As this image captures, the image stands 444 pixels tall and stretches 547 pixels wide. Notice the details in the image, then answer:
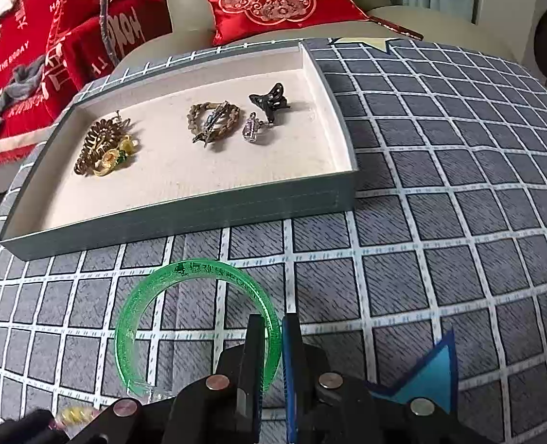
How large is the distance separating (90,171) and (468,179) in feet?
1.080

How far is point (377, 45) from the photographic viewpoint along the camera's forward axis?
34.0 centimetres

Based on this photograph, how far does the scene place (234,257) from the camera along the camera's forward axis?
0.177 meters

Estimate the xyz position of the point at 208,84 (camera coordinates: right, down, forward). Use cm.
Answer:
(-7.2, -15.6, 30.8)

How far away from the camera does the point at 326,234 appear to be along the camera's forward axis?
178 millimetres

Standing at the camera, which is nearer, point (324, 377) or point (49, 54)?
point (324, 377)

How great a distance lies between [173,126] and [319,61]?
18.4 centimetres

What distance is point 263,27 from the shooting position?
25.54 inches

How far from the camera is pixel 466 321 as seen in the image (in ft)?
0.438

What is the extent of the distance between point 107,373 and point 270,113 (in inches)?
8.86

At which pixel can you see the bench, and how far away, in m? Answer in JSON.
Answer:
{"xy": [472, 233], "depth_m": 0.164}

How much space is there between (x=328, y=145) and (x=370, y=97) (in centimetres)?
8.9

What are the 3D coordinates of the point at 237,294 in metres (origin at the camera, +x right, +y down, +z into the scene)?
(-0.020, 0.040, 0.163)

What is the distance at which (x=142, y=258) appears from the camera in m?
0.186

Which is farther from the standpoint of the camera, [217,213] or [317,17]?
[317,17]

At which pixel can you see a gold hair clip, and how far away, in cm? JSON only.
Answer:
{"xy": [102, 150], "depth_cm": 24.5}

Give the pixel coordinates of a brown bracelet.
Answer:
(212,118)

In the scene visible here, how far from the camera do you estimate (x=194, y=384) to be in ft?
0.240

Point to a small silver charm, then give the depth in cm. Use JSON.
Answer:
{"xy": [251, 130], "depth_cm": 22.9}

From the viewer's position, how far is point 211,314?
0.517 feet
